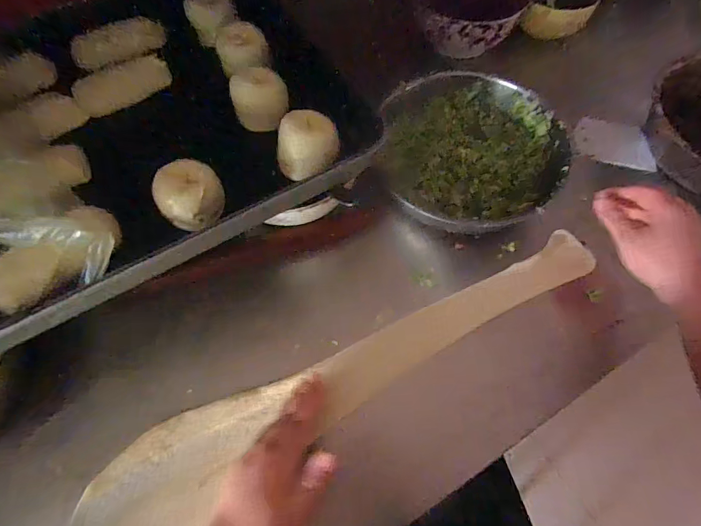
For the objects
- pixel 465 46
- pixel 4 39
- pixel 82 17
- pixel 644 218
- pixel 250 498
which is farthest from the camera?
pixel 465 46

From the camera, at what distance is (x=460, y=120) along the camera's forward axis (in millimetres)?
539

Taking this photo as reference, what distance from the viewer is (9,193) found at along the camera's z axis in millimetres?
389

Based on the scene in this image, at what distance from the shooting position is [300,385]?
15.49 inches

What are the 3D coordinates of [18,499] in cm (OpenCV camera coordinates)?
(-33.9, 24.1, 42.0)

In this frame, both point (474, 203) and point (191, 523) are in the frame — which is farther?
point (474, 203)

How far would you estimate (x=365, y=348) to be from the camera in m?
0.427

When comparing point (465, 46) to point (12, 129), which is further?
point (465, 46)

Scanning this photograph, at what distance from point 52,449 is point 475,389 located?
1.541ft

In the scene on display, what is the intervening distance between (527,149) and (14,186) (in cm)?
57.1

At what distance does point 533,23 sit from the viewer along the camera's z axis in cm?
61.4

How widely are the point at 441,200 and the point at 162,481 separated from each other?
0.424 meters

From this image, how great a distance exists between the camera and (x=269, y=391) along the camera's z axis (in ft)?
1.354

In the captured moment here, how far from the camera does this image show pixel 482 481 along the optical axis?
1.232 feet

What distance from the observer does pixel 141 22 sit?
0.526 meters

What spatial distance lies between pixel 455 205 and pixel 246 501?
38.2 centimetres

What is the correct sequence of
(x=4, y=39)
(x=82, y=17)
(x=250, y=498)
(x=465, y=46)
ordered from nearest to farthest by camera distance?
(x=250, y=498), (x=4, y=39), (x=82, y=17), (x=465, y=46)

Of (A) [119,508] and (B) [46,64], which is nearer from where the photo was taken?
(A) [119,508]

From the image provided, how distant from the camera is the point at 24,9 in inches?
16.80

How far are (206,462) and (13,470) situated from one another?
8.15 inches

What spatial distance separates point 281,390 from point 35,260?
246 millimetres

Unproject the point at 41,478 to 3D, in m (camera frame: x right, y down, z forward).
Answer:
(-0.326, 0.227, 0.433)

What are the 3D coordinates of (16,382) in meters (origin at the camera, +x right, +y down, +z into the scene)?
(-0.324, 0.115, 0.394)
